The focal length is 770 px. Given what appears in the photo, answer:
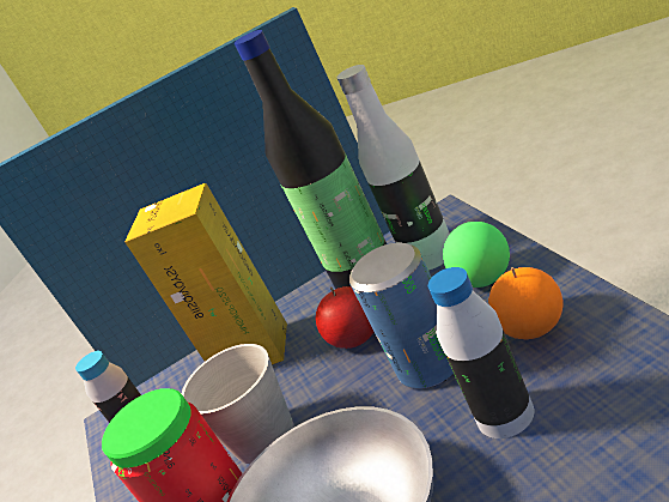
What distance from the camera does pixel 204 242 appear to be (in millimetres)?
750

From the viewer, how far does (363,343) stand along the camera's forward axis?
79.0cm

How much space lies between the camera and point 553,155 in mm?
2564

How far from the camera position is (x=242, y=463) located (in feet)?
2.349

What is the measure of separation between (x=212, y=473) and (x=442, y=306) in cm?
22.9

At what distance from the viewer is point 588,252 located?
2.052 metres

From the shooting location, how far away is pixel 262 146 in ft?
4.049

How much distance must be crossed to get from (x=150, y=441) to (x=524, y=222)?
1874 mm

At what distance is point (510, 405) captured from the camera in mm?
590

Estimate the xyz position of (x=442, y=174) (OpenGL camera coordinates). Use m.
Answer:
(0.392, 0.279, -2.789)

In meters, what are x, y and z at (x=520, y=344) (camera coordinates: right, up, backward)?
(0.167, -0.084, -0.688)

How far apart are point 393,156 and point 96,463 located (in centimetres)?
44.2

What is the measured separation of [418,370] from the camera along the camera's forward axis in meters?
0.677

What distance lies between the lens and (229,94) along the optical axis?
1187 millimetres

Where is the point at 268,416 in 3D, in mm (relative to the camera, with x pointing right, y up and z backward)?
(-58, -146, -684)

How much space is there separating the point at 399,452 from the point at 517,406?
3.98 inches
